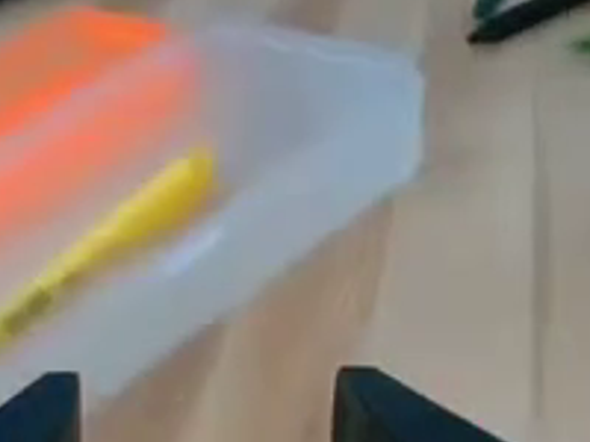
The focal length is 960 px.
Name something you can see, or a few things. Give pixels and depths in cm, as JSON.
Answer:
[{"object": "box", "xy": [63, 213], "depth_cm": 37.4}]

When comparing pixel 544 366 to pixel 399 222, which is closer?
pixel 544 366

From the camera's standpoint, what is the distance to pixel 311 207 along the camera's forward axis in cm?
30.7

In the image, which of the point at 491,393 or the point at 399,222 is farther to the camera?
the point at 399,222

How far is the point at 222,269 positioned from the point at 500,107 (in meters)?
0.134

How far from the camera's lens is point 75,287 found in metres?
0.327

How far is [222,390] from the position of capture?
0.897 feet

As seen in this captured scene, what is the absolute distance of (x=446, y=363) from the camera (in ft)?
0.860

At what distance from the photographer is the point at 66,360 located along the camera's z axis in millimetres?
258

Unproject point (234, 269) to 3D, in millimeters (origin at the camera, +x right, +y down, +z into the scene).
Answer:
(-19, 15, 292)

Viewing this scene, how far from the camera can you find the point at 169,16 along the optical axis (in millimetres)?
551

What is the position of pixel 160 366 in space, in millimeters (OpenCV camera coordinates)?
(-41, 44, 288)

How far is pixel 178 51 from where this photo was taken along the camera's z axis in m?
0.399

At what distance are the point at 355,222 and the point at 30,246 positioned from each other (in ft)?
0.413

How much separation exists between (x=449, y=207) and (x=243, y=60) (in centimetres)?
11.3

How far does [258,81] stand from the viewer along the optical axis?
38.6 cm

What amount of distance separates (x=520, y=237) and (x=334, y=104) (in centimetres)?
8.9
